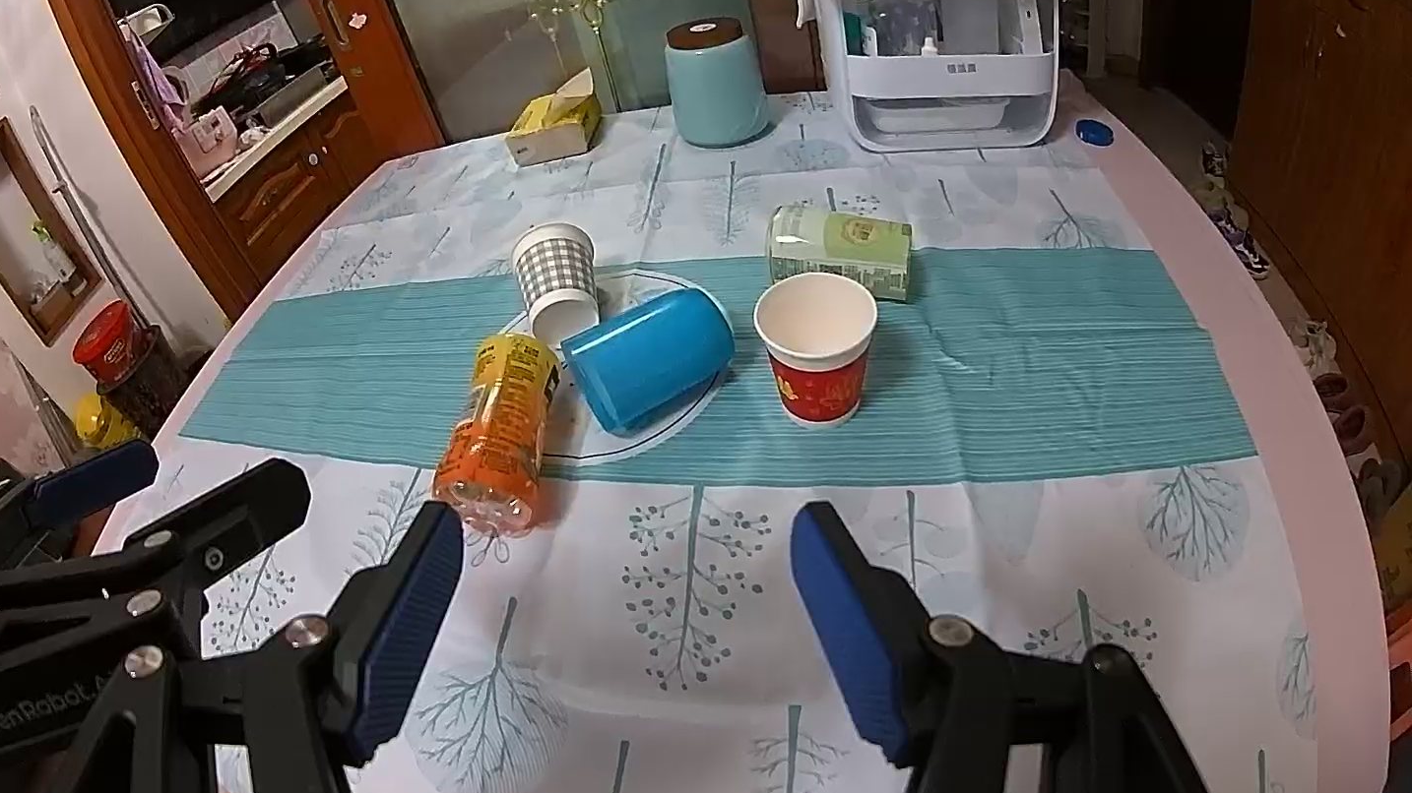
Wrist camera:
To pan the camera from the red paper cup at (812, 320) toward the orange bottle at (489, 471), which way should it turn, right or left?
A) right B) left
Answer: B
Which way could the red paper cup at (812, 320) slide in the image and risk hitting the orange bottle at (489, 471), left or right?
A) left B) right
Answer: A
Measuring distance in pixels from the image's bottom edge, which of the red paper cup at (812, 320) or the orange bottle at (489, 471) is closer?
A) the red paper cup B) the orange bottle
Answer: B
